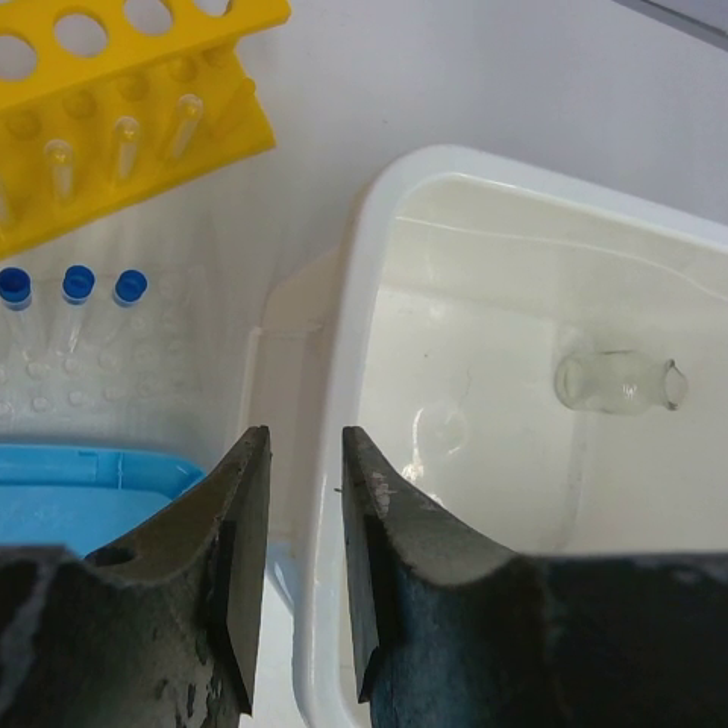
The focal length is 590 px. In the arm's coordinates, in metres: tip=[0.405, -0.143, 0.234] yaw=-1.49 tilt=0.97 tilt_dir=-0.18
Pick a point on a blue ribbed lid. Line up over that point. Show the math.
Blue ribbed lid: at (11, 279)
Where the gripper would land: (172, 410)
Gap right in the image ≈ -0.081 m
Gap up in the image ≈ 0.059 m
Image right, in the arm's axes = (cos(yaw), sin(yaw)) = (cos(-1.49), sin(-1.49)) = (0.081, -0.997)
Image up, in the arm's axes = (-sin(yaw), cos(yaw)) = (0.997, 0.081)
Move = gap right · image right + gap up · image up = -0.081 · (0.081, -0.997) + 0.059 · (0.997, 0.081) = (0.052, 0.086) m
Target = tip + move = (0.405, -0.143) + (0.052, 0.086) = (0.457, -0.057) m
Length of the move = √(0.052² + 0.086²) = 0.100 m
Lined up before moving (within 0.02 m)? 0.100 ≥ 0.02, so no
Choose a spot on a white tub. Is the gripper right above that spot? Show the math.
White tub: at (490, 266)
Where the gripper would land: (172, 410)
Gap right in the image ≈ 0.163 m
Gap up in the image ≈ 0.081 m
Image right, in the arm's axes = (cos(yaw), sin(yaw)) = (cos(-1.49), sin(-1.49)) = (0.081, -0.997)
Image up, in the arm's axes = (-sin(yaw), cos(yaw)) = (0.997, 0.081)
Move = gap right · image right + gap up · image up = 0.163 · (0.081, -0.997) + 0.081 · (0.997, 0.081) = (0.094, -0.156) m
Target = tip + move = (0.405, -0.143) + (0.094, -0.156) = (0.499, -0.299) m
Length of the move = √(0.094² + (-0.156)²) = 0.182 m
Lined up (within 0.02 m)? 0.182 ≥ 0.02, so no
